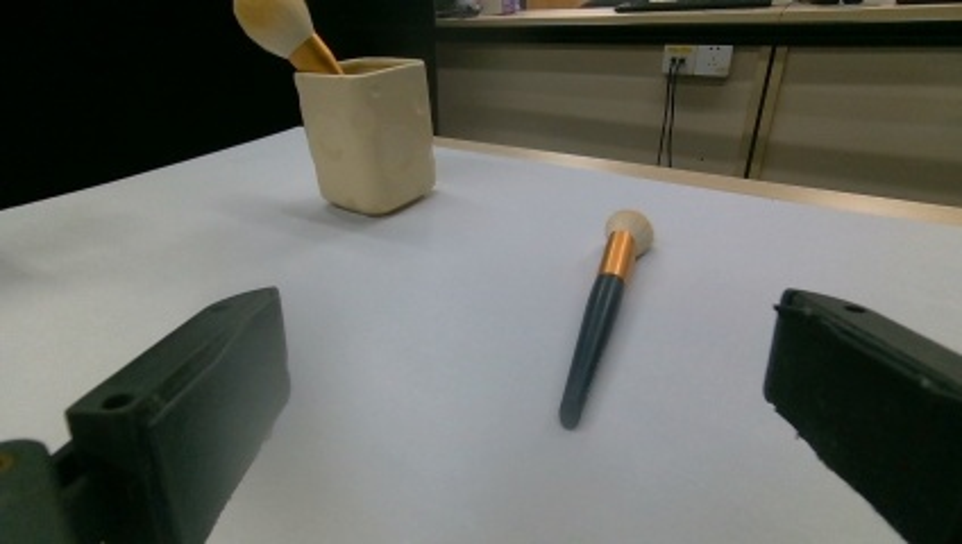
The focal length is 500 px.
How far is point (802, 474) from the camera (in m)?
0.173
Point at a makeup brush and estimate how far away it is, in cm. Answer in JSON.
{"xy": [268, 28], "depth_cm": 34.1}
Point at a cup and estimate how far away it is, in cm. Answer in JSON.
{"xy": [366, 107], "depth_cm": 34.8}
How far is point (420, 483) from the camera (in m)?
0.180
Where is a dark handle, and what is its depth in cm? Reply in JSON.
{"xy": [609, 286], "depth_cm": 25.9}
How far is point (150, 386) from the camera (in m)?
0.054
